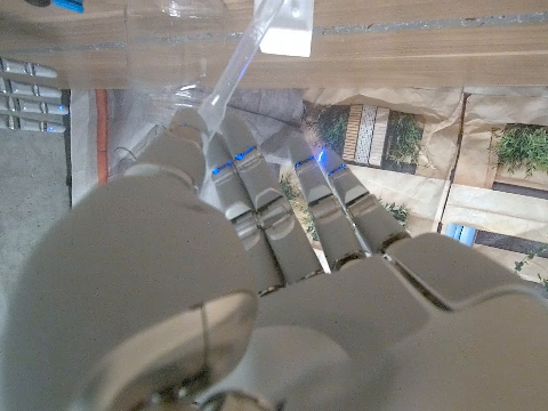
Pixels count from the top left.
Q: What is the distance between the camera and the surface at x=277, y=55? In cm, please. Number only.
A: 43.3
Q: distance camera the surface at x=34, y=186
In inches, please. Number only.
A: 34.0
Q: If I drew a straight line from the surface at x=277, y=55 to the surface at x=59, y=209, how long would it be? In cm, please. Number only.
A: 88.8
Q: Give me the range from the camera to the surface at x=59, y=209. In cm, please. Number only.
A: 92.5
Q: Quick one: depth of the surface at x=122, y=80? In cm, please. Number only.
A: 70.7
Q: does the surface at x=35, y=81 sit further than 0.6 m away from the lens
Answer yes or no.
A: No.
